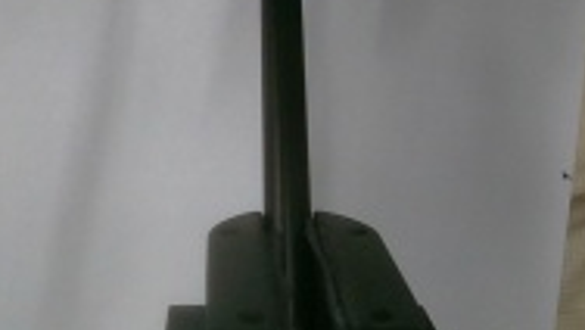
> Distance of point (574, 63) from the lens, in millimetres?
212 mm
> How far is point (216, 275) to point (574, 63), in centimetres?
15.9 cm
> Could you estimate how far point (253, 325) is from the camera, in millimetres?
79 mm
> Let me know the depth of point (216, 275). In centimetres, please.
9.0 cm
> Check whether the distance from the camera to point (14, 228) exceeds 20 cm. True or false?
false
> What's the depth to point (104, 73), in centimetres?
18.1 cm
